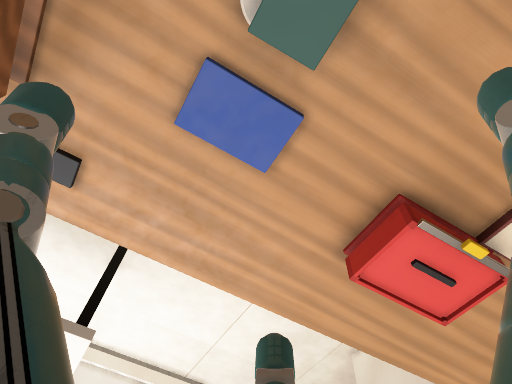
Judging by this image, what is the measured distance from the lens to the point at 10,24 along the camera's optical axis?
420 mm

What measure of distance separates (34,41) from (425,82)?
53.7 centimetres

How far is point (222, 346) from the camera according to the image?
2156mm

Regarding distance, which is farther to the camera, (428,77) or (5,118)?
(428,77)

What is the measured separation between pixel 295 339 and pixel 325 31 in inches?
77.49

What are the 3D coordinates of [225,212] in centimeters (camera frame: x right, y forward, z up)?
(-5.4, 64.0, -3.6)

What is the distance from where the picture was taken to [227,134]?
54.2 centimetres

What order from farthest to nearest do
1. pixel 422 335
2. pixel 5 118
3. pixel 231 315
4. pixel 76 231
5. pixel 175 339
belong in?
pixel 175 339, pixel 231 315, pixel 76 231, pixel 422 335, pixel 5 118

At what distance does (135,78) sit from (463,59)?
1.479 ft

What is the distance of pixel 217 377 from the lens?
2.34m

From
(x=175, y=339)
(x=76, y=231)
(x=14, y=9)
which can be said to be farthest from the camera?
(x=175, y=339)

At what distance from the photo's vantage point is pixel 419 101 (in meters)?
0.51

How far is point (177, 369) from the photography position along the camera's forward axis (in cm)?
231.6

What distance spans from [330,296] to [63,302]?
181.3 centimetres

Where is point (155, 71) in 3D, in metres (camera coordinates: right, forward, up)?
(-0.142, 0.512, 0.171)

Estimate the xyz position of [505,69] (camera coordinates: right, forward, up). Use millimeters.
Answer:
(72, 104, 35)

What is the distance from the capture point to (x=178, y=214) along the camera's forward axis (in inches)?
25.53

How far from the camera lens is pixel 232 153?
0.56 meters

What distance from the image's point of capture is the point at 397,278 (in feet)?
2.01

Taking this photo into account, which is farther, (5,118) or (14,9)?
(14,9)

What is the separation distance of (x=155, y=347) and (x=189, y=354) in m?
0.21

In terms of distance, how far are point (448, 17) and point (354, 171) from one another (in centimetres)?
24.1

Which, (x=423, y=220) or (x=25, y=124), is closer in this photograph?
(x=25, y=124)
